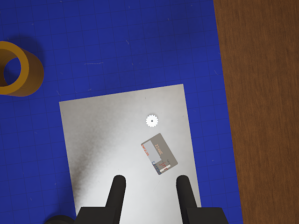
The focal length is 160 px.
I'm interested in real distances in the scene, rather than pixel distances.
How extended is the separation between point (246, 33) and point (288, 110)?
72.3 cm

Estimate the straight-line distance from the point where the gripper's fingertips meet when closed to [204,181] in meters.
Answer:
0.31

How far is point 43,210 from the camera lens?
1.200 feet

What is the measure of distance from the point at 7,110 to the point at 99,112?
0.686 feet

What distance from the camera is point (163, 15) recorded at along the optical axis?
374 mm

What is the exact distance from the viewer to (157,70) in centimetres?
37.3

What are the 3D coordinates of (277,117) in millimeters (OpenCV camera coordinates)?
(1053, 44, 1301)

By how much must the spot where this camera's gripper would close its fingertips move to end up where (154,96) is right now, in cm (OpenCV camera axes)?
(1.0, -8.7, 25.7)

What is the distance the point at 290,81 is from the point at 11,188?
5.922ft

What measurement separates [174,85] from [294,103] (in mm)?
1472

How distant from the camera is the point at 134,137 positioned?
372 millimetres

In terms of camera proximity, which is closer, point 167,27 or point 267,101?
point 167,27

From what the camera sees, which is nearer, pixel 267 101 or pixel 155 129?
pixel 155 129

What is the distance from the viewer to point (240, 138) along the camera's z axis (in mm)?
1292

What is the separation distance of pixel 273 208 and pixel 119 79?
1671 mm

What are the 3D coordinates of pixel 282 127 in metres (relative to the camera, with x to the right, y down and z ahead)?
(1.097, 0.129, 1.303)

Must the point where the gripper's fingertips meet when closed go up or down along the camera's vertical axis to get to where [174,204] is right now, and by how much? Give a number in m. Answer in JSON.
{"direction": "down", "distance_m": 0.169}

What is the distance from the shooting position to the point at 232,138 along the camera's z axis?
129.0cm

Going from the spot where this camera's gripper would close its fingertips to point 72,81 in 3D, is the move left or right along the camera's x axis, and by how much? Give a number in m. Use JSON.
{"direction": "left", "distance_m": 0.179}

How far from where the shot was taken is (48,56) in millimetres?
366

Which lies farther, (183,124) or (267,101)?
(267,101)

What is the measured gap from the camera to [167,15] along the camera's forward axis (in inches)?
14.72

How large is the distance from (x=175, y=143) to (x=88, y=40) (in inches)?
12.36

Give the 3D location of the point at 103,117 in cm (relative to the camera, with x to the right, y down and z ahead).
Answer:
(-10.8, 1.4, 36.9)

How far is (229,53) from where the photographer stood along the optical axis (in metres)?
1.29
